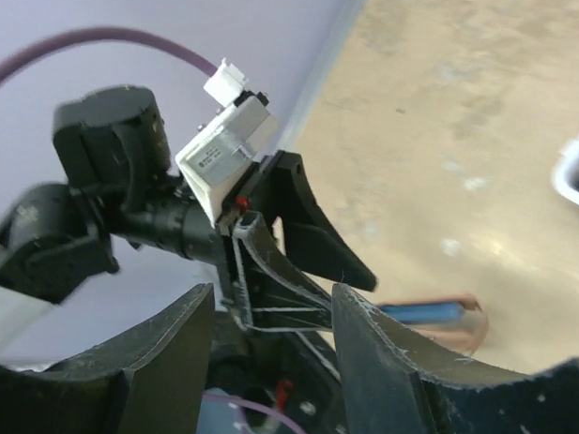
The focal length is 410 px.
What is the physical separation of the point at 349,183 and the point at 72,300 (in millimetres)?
497

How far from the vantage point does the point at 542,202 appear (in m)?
0.375

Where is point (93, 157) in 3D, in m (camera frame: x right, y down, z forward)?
(-0.124, -0.038, 0.252)

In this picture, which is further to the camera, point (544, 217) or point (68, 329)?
point (68, 329)

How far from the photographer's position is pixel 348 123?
0.595 m

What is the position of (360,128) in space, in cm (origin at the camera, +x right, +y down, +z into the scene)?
(9.9, -12.3, 57.5)

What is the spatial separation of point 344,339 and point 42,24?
1.944 ft

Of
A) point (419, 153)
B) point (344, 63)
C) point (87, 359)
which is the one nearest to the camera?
point (87, 359)

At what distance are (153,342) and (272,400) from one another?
19.72 inches

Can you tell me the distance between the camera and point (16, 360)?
652 millimetres

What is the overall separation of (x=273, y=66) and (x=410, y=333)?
2.228ft

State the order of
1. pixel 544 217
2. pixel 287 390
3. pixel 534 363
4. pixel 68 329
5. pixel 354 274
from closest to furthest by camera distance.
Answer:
pixel 354 274
pixel 534 363
pixel 544 217
pixel 287 390
pixel 68 329

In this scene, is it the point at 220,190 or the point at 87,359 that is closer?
the point at 87,359

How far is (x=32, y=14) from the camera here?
0.504 m

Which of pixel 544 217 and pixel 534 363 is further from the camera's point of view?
pixel 544 217

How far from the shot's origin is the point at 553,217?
36.5cm

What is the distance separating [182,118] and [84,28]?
183 mm

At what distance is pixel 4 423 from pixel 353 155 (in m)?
0.556

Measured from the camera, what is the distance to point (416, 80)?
1.717ft

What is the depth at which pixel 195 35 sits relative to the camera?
62.0 cm

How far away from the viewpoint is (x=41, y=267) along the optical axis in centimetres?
27.5

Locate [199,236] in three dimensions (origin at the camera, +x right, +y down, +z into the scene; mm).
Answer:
(-62, 14, 277)

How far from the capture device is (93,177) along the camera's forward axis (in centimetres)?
26.3
